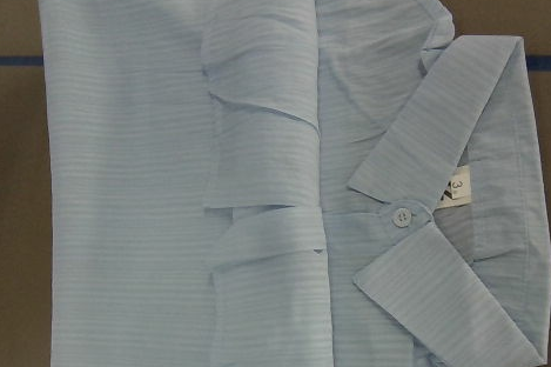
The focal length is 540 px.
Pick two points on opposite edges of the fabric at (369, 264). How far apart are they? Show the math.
Real size ≈ 35.0 cm
Edge pixels: (53, 264), (550, 264)
Size in the image = 550 - 53 = 497 px
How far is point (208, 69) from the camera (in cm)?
40.8
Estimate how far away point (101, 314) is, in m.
0.411
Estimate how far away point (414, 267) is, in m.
0.338
